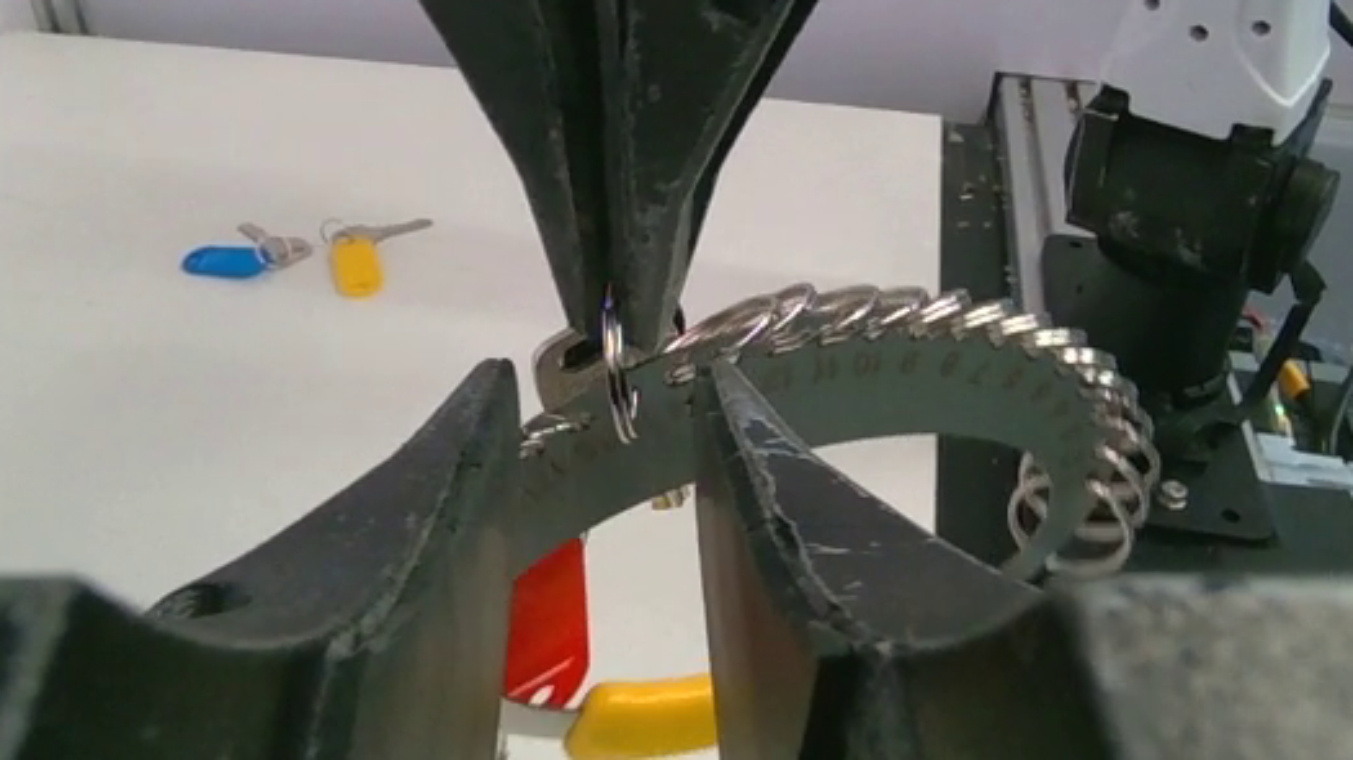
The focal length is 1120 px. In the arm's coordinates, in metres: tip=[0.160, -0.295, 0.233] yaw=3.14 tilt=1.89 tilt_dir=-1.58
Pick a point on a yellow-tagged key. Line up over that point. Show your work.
Yellow-tagged key: at (356, 261)
Spot straight below the gripper: (604, 387)
Error right in the picture ≈ -0.135 m
Error up in the picture ≈ 0.367 m
Picture right, in the arm's axes = (cos(yaw), sin(yaw)) = (cos(3.14), sin(3.14)) = (-1.000, 0.002)
Picture up, in the arm's axes = (-sin(yaw), cos(yaw)) = (-0.002, -1.000)
Move = error right × picture right + error up × picture up = -0.135 × (-1.000, 0.002) + 0.367 × (-0.002, -1.000) = (0.134, -0.367) m
New position = tip + move = (0.160, -0.295) + (0.134, -0.367) = (0.294, -0.662) m
Distance to move = √(0.134² + (-0.367)²) = 0.391 m
Lined up before moving (within 0.02 m)? 0.391 ≥ 0.02, so no
